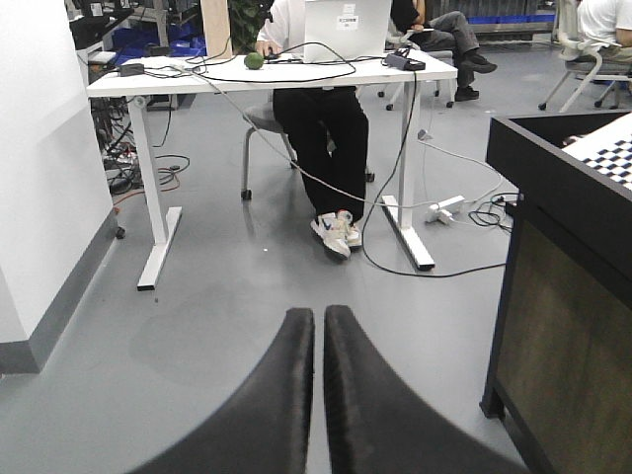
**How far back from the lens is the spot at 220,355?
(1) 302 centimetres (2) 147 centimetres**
(2) 147 centimetres

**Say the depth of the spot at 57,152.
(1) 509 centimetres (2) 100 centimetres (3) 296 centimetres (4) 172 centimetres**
(4) 172 centimetres

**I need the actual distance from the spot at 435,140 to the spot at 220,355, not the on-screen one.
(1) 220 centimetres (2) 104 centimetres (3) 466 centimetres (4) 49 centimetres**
(1) 220 centimetres

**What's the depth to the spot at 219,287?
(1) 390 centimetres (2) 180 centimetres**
(2) 180 centimetres

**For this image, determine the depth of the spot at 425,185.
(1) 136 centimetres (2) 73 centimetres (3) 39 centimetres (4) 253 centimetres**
(4) 253 centimetres

